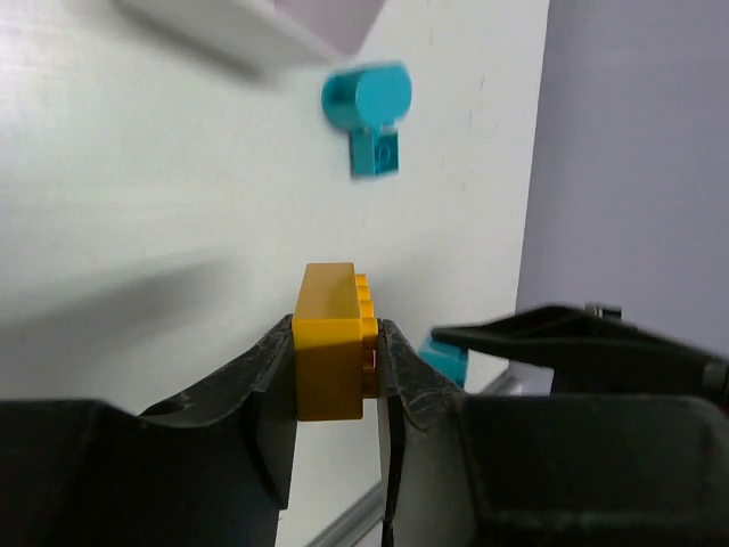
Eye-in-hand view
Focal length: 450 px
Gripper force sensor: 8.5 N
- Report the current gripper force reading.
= 8.5 N
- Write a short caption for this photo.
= Gripper holding a yellow-orange toy brick
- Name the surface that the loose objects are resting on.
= A pale, off-white tabletop
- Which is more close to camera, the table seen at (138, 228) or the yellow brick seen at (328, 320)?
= yellow brick
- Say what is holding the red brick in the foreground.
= The brick is yellow-orange rather than red, and black gripper jaws are holding it.
